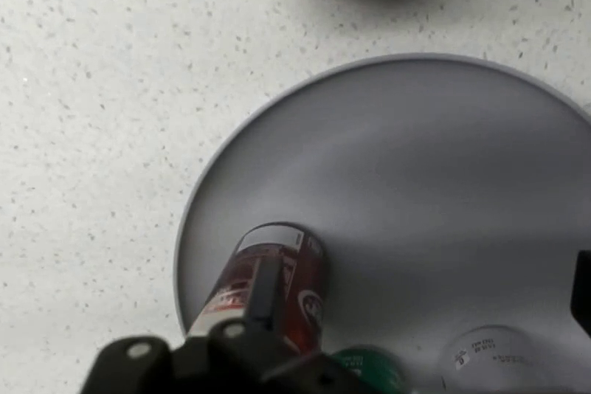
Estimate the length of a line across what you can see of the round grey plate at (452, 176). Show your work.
Real size ≈ 17.3 cm
Edges: (387, 350), (467, 58)
Size in pixels = √((467 − 387)² + (350 − 58)²) = 303 px
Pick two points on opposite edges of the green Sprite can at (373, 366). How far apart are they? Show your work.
Real size ≈ 4.3 cm
Edges: (345, 348), (404, 386)
Size in pixels = √((404 − 345)² + (386 − 348)²) = 70 px
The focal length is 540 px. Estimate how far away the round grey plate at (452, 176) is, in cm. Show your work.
Distance from the camera = focal length × real size / size in pixels = 540 × 17.3 / 303 = 30.8 cm
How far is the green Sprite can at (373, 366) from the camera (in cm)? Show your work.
Distance from the camera = focal length × real size / size in pixels = 540 × 4.3 / 70 = 33.2 cm
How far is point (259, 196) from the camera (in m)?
0.295
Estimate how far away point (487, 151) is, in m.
0.283
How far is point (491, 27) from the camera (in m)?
0.265
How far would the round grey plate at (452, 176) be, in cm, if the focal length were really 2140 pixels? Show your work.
Distance from the camera = focal length × real size / size in pixels = 2140 × 17.3 / 303 = 122.2 cm
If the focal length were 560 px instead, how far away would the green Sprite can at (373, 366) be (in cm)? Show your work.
Distance from the camera = focal length × real size / size in pixels = 560 × 4.3 / 70 = 34.4 cm
